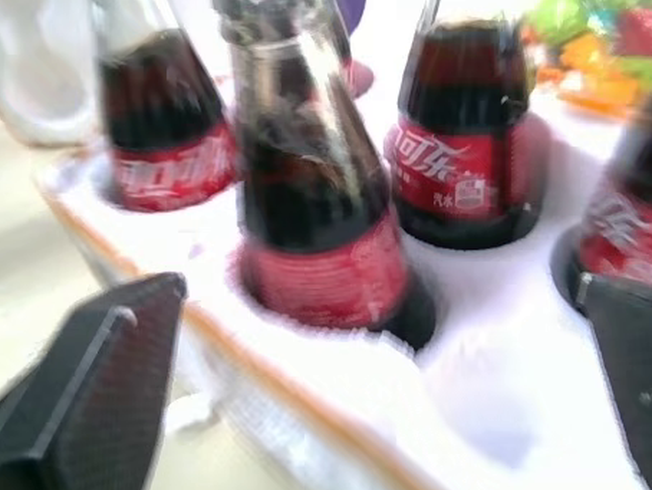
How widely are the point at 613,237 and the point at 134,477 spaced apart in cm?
15.7

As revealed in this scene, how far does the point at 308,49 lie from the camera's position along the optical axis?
0.147 m

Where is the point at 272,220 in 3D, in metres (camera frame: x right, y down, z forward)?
(-0.016, -0.007, 0.163)

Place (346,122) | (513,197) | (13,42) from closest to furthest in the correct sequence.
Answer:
(346,122), (513,197), (13,42)

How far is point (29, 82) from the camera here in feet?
1.381

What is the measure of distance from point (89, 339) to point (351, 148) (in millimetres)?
106

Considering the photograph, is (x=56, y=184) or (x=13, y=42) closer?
(x=56, y=184)

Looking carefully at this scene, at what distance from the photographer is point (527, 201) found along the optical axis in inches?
8.54

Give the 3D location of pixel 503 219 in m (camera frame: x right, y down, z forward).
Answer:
(0.065, -0.010, 0.213)

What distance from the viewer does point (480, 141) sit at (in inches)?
7.77

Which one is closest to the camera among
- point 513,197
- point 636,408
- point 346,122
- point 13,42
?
point 636,408

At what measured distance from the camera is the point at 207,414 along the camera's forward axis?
24.6 cm

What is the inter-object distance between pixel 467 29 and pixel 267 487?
18.2 cm

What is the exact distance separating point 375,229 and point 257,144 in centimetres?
4.2

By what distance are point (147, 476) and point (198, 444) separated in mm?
169

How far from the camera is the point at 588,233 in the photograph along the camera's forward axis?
19.1cm

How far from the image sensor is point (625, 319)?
0.290 feet

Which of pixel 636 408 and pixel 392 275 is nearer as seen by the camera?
pixel 636 408

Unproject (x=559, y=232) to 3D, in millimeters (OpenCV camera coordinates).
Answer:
(87, -5, 216)

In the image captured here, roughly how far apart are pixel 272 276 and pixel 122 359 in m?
0.100

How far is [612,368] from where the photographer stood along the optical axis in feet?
0.303

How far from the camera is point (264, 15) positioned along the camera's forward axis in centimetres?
14.1

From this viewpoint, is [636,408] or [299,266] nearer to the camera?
[636,408]
